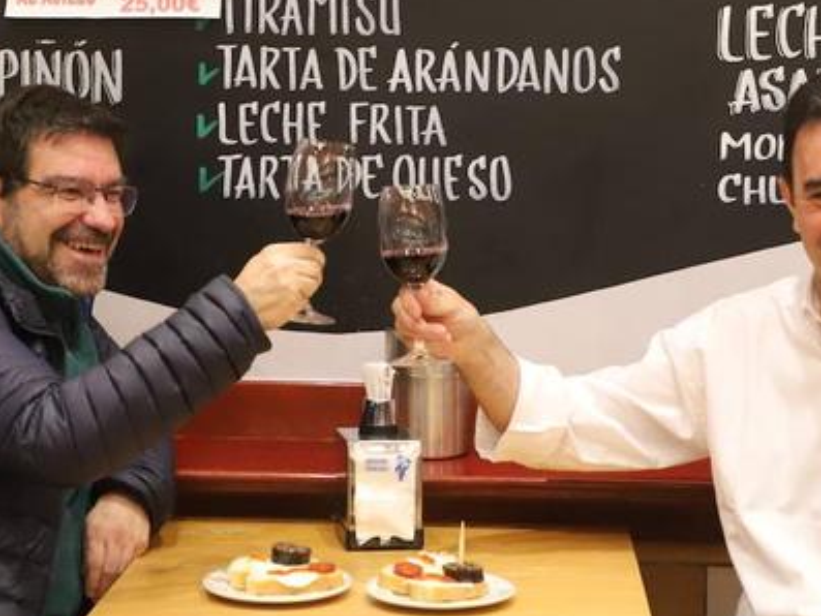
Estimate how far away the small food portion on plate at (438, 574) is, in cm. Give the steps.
Edge pixels: (380, 574), (485, 582)
Actual size ≈ 14.9 cm
Size in pixels = √((485 - 380)² + (582 - 574)²) = 105 px
Focal length ≈ 1490 px
Depth = focal length × actual size / size in pixels = 1490 × 14.9 / 105 = 211.4 cm
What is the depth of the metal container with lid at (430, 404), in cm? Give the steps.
Edge pixels: (389, 331), (465, 455)
Actual size ≈ 25.7 cm
Size in pixels = √((465 - 389)² + (455 - 331)²) = 145 px
Depth = focal length × actual size / size in pixels = 1490 × 25.7 / 145 = 264.1 cm
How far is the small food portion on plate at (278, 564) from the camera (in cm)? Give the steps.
Edge pixels: (226, 577), (344, 571)
Actual size ≈ 17.0 cm
Size in pixels = √((344 - 226)² + (577 - 571)²) = 118 px
Depth = focal length × actual size / size in pixels = 1490 × 17.0 / 118 = 214.7 cm
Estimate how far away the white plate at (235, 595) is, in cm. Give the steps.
Edge pixels: (201, 588), (350, 589)
Actual size ≈ 20.9 cm
Size in pixels = √((350 - 201)² + (589 - 588)²) = 149 px
Depth = focal length × actual size / size in pixels = 1490 × 20.9 / 149 = 209.0 cm
